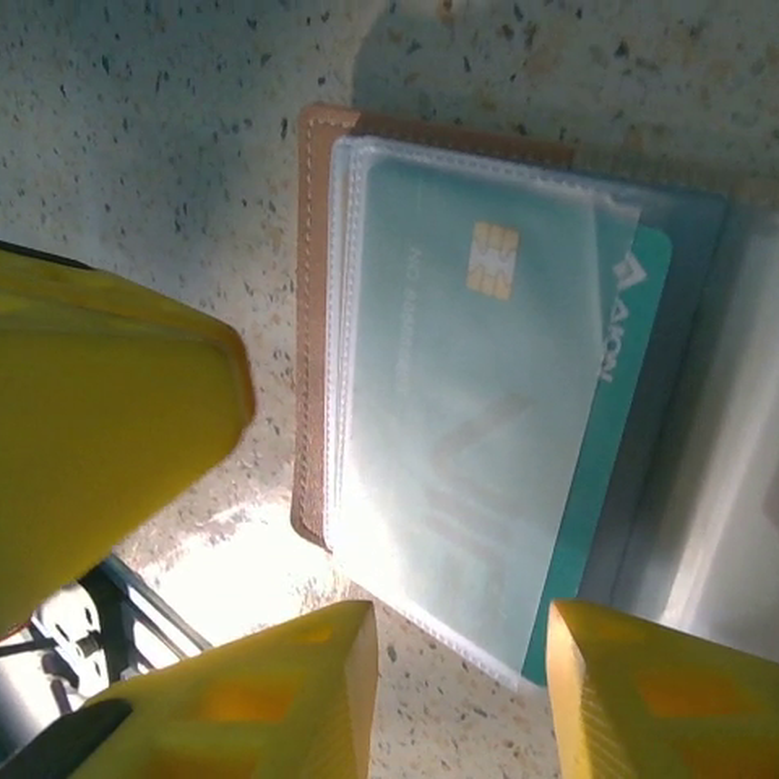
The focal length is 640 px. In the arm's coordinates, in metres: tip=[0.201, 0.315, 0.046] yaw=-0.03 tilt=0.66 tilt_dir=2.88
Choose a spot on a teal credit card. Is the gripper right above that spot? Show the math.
Teal credit card: pixel (499, 309)
Spot straight below the gripper: (535, 565)
Offset right in the picture ≈ -0.008 m
Offset up in the picture ≈ 0.044 m
Picture right, in the arm's axes = (cos(yaw), sin(yaw)) = (cos(-0.03), sin(-0.03)) = (1.000, -0.030)
Picture up, in the arm's axes = (-sin(yaw), cos(yaw)) = (0.030, 1.000)
Move = offset right × picture right + offset up × picture up = -0.008 × (1.000, -0.030) + 0.044 × (0.030, 1.000) = (-0.007, 0.044) m
New position = tip + move = (0.201, 0.315) + (-0.007, 0.044) = (0.194, 0.359) m
Distance to move = √((-0.007)² + 0.044²) = 0.045 m
Lined up (within 0.02 m)? 0.045 ≥ 0.02, so no
